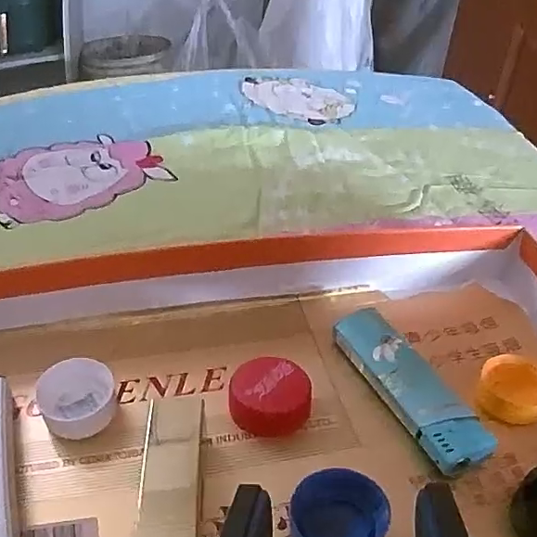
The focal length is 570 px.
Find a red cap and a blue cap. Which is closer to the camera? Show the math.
Red cap: at (268, 389), depth ~ 19.7 cm
Blue cap: at (340, 510), depth ~ 17.1 cm
Depths: 17.1 < 19.7
Closer to the camera: blue cap
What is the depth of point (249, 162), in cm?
33.7
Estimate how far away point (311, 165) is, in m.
0.346
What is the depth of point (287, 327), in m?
0.238
